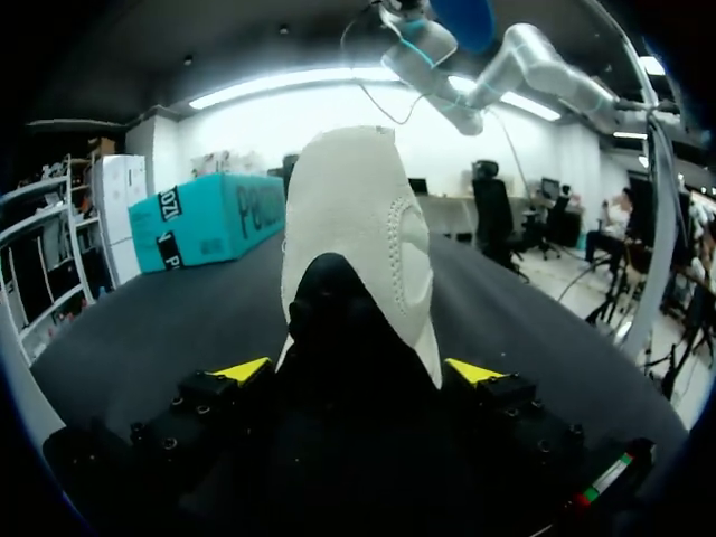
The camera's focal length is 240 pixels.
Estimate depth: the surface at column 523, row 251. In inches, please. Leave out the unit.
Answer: 69.5
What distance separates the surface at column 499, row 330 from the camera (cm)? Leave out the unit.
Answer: 15.0
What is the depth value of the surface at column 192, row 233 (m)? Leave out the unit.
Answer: 0.350
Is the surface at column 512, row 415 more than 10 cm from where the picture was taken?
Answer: nope
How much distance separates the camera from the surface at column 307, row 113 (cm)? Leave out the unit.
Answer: 262.9
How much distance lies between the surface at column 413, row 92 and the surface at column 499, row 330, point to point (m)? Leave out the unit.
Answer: 3.675
